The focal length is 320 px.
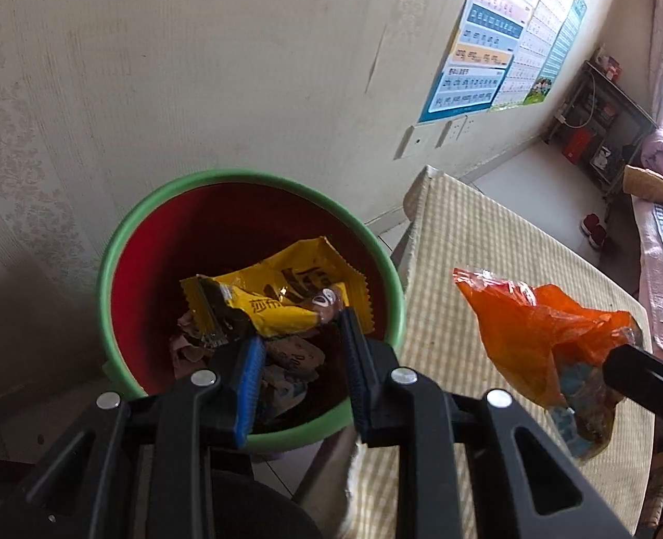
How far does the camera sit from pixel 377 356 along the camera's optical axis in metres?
0.09

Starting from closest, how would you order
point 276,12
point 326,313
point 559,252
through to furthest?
point 326,313
point 276,12
point 559,252

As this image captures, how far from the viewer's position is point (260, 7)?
0.23 metres

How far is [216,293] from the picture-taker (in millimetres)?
108

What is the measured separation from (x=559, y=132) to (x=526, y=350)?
2509mm

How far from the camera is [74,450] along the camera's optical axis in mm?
46

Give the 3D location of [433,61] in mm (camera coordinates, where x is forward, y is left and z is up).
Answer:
(465, -192, 364)

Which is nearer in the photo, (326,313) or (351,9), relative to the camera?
(326,313)

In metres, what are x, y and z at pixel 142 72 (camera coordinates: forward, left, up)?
(0.211, 0.169, 0.176)

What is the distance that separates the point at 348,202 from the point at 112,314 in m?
0.55

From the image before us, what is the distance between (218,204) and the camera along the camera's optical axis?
0.30 m

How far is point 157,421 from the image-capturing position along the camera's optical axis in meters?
0.07

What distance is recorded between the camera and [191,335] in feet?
1.13

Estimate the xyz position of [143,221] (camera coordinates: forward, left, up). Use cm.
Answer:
(23.9, 16.1, 3.8)

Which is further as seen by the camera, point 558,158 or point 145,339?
point 558,158

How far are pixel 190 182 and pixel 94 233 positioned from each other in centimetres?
17.3

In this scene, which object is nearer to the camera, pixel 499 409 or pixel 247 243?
pixel 499 409

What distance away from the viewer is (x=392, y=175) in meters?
0.72

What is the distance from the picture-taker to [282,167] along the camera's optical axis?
45.5cm

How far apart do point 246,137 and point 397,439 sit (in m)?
0.38

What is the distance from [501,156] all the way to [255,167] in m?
1.32

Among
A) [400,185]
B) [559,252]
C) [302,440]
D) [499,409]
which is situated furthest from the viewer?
[400,185]

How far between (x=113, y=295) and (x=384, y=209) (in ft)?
2.42
